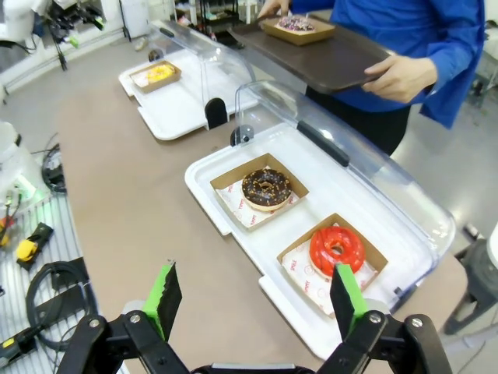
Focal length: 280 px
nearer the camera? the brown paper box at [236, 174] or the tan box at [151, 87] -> Of the brown paper box at [236, 174] and the tan box at [151, 87], the camera is closer to the brown paper box.
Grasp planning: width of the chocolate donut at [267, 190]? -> The real width of the chocolate donut at [267, 190] is roughly 9.0 cm.
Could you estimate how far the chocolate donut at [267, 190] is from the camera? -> The chocolate donut at [267, 190] sits 52.0 cm from the camera.
